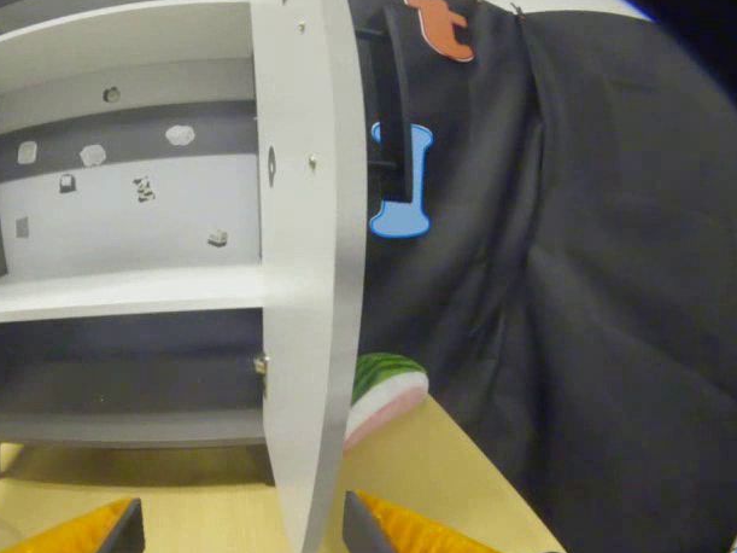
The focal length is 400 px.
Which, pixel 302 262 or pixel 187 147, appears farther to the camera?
pixel 187 147

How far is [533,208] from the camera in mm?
975

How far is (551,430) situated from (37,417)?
4.130 ft

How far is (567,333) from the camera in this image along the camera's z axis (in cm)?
94.4

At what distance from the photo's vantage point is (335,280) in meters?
0.189

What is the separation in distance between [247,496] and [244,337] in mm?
352

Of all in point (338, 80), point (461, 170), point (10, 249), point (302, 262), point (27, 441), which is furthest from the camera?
point (461, 170)

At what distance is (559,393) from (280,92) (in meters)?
1.051

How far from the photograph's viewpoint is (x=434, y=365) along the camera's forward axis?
1.026 meters

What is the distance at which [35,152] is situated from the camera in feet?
1.575

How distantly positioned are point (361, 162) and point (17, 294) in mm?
527

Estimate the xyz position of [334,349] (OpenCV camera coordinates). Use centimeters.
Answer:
(-1.7, 4.2, 19.5)

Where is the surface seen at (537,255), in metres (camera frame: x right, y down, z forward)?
(0.474, -0.084, 0.999)

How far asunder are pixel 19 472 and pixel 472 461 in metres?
0.811

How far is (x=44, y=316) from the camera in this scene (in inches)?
13.19

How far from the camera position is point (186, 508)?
0.405 meters

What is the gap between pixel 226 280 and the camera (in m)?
0.508

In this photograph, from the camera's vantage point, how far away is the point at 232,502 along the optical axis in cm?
44.1

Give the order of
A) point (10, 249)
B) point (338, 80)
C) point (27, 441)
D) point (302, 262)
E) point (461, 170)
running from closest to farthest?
point (338, 80), point (302, 262), point (27, 441), point (10, 249), point (461, 170)

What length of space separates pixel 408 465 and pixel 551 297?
25.60 inches

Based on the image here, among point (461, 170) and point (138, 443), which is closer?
point (138, 443)

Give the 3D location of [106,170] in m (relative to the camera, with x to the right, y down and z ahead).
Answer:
(-0.434, -0.238, 0.550)

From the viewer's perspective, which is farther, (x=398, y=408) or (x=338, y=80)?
(x=398, y=408)
